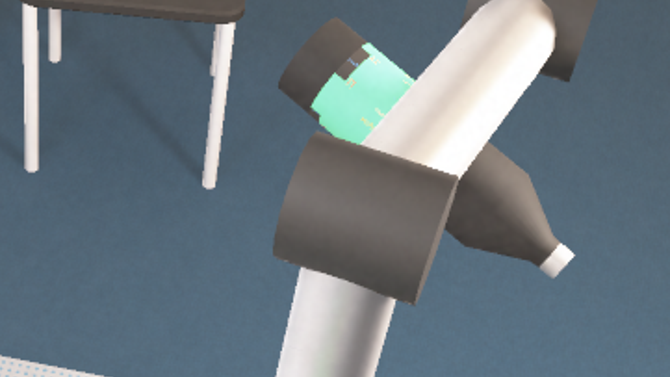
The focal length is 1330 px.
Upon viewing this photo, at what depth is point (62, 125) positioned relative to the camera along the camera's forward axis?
289.5 cm

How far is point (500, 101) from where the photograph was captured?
3.063ft

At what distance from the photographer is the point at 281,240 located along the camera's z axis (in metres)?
0.802

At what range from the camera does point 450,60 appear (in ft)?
3.085

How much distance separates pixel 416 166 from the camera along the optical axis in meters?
0.814

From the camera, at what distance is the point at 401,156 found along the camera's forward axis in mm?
831

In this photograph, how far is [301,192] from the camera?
79.1cm
